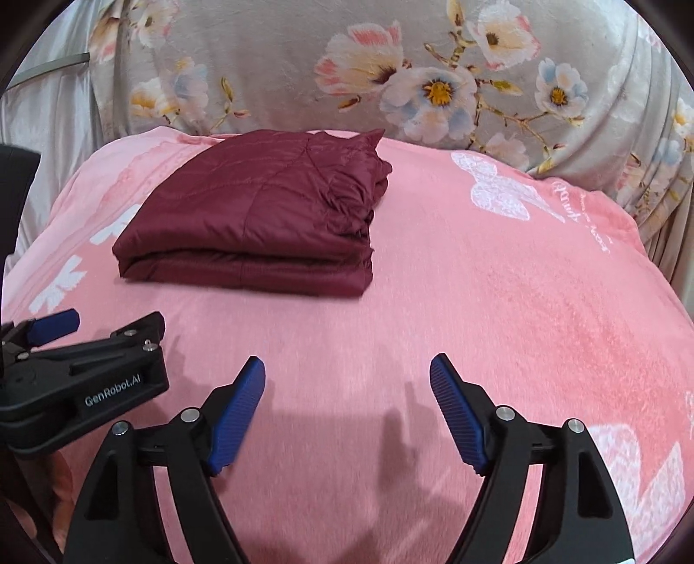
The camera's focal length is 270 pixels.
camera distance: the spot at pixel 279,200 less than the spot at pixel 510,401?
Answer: Nope.
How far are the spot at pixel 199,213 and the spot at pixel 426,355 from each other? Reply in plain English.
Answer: Around 192 millimeters, point to point.
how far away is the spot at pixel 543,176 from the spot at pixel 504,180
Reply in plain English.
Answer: ~177 millimeters
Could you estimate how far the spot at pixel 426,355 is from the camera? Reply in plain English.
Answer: 168 millimeters or so.
